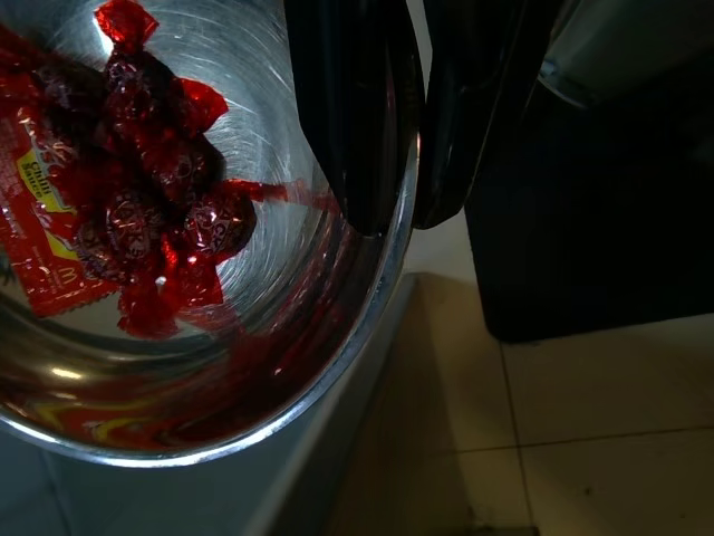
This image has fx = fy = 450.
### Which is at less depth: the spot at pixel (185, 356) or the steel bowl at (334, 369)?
The steel bowl at (334, 369).

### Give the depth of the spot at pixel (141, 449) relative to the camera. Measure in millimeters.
115mm.

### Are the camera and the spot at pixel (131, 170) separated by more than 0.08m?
Yes.

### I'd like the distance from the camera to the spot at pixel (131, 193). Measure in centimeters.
14.7cm.

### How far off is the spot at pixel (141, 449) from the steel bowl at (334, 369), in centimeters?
5.9cm.

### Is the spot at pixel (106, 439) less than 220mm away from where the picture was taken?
Yes.

